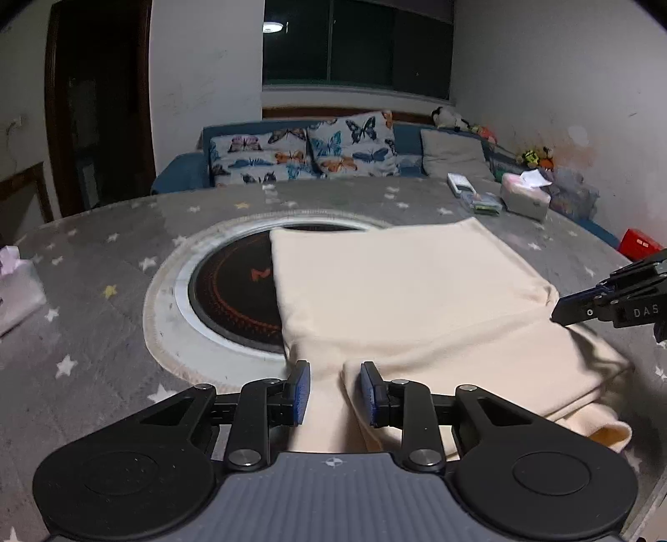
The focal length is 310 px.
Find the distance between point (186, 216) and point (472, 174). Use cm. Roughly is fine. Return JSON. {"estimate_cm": 226}
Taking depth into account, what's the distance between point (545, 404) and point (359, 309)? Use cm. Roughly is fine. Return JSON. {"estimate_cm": 16}
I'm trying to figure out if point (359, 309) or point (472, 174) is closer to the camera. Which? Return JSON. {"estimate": "point (359, 309)"}
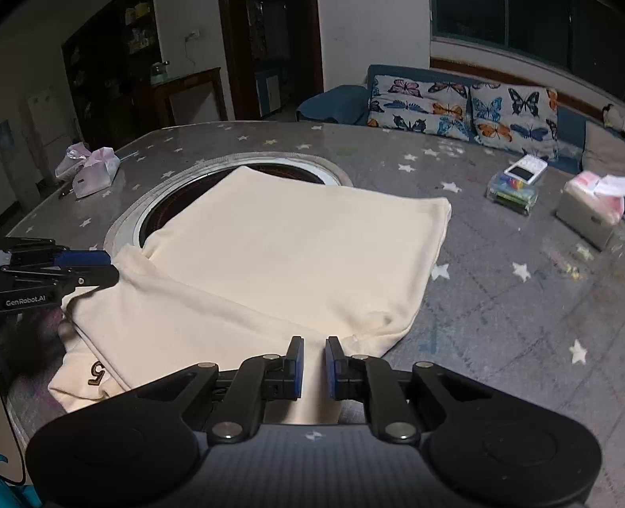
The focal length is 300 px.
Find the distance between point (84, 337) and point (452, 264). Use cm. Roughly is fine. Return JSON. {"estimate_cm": 32}
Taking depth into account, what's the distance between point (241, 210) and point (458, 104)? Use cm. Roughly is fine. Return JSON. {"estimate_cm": 175}
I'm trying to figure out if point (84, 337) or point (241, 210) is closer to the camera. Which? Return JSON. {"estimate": "point (84, 337)"}
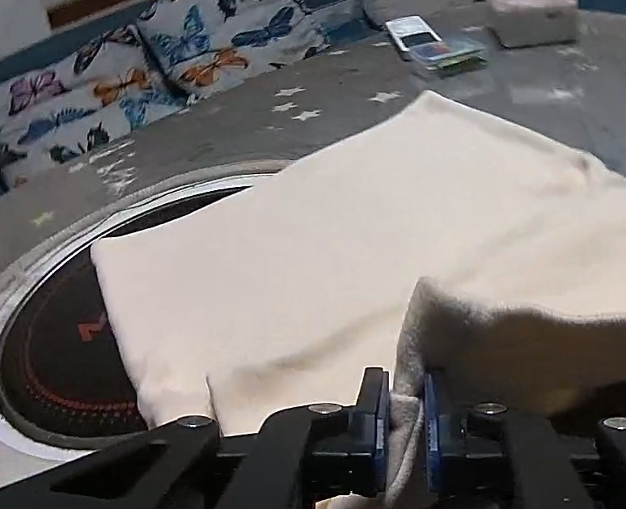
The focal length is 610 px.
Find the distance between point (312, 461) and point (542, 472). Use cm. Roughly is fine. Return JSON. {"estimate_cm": 4}
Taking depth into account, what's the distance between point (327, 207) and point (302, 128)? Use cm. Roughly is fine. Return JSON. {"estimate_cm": 16}
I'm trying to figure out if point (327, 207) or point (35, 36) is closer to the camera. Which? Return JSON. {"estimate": "point (327, 207)"}
